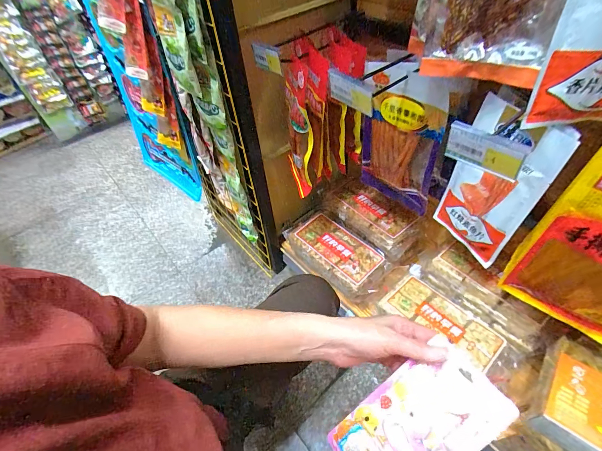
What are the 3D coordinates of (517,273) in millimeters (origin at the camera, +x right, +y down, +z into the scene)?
(349, 77, 509)

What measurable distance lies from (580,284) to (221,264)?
993 mm

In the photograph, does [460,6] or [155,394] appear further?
[460,6]

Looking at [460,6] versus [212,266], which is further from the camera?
[212,266]

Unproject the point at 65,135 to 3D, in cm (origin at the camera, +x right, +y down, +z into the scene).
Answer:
(-146.6, -56.3, 196.7)

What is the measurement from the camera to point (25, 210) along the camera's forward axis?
152.1cm

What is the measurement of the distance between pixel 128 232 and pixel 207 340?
44.48 inches

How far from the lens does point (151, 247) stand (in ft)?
4.066

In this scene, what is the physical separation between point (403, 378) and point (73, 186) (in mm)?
1836

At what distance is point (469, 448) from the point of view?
29.9 centimetres

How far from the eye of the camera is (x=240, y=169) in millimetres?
712

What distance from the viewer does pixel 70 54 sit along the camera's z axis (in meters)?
1.688

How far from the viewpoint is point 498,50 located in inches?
15.59

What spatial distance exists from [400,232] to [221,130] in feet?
1.573

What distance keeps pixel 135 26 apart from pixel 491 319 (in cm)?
95.3

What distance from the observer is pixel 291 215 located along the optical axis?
1.024 meters

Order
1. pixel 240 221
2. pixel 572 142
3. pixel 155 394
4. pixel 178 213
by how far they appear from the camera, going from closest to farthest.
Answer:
1. pixel 155 394
2. pixel 572 142
3. pixel 240 221
4. pixel 178 213

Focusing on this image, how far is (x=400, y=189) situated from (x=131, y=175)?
1.455 meters

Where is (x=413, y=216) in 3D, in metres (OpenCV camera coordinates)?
(0.291, -0.024, 0.818)

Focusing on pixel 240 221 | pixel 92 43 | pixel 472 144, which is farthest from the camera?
pixel 92 43

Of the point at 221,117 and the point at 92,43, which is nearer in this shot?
the point at 221,117

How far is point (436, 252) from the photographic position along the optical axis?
2.509 feet

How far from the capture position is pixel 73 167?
1760 mm
